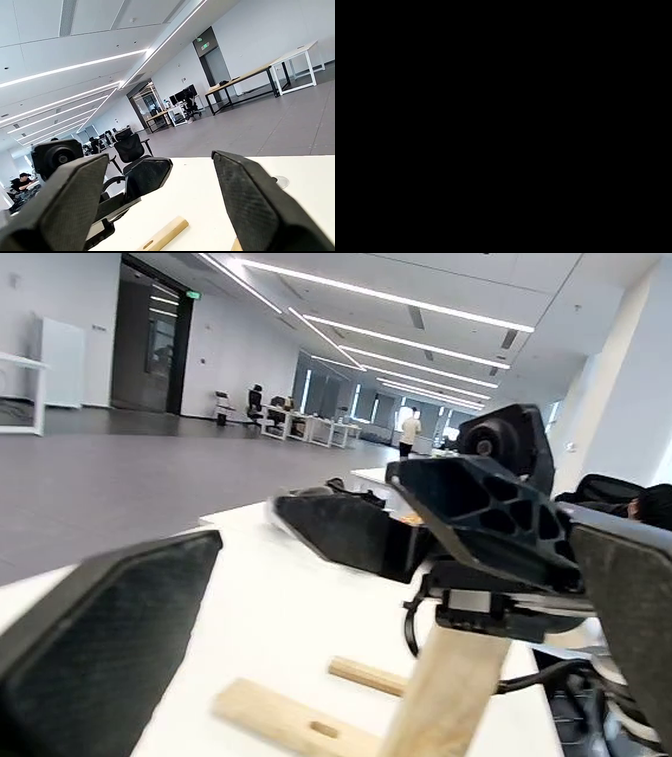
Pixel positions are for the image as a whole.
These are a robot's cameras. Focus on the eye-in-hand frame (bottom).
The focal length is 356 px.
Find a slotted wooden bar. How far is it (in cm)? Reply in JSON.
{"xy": [287, 726], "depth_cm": 32.0}
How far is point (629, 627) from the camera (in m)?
0.069
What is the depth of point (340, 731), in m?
0.330
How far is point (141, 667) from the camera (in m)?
0.071
